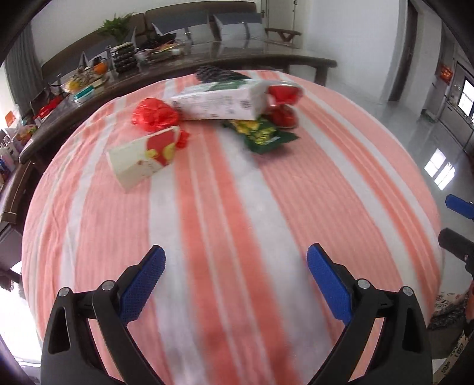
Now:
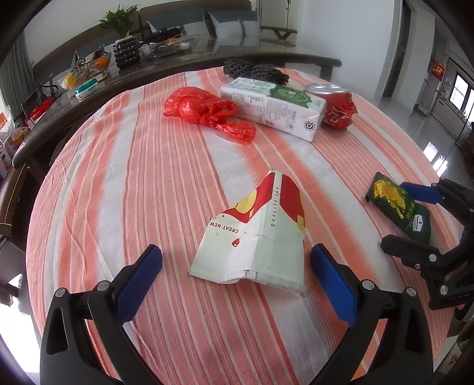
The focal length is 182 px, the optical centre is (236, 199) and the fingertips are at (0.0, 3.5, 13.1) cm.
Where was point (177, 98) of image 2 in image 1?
[139, 110]
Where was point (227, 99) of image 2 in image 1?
[172, 108]
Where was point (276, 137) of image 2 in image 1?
[213, 138]
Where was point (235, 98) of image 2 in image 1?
[182, 102]
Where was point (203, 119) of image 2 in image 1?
[153, 128]
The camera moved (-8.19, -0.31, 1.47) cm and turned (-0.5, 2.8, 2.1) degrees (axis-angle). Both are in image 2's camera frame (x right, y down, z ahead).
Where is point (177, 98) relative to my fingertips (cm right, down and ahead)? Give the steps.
In image 1: (139, 110)
Lens distortion: too large to triangulate
Depth ~ 18.8 cm
Right of the camera ~ -7.2 cm
Down from the camera ~ -12.2 cm
Offset = (right, down, depth) - fingertips = (-7.2, -12.2, 18.8) - (0.0, 3.5, 13.1) = (-7.2, -15.7, 5.7) cm
Would closing now pinch that exact spot? no
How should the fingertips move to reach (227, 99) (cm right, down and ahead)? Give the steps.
In image 1: (172, 108)
Lens distortion: too large to triangulate
Depth ~ 17.8 cm
Right of the camera ~ -1.0 cm
Down from the camera ~ -10.9 cm
Offset = (right, down, depth) - fingertips = (-1.0, -10.9, 17.8) - (0.0, 3.5, 13.1) = (-1.0, -14.4, 4.7) cm
Would closing now pinch that exact spot? no
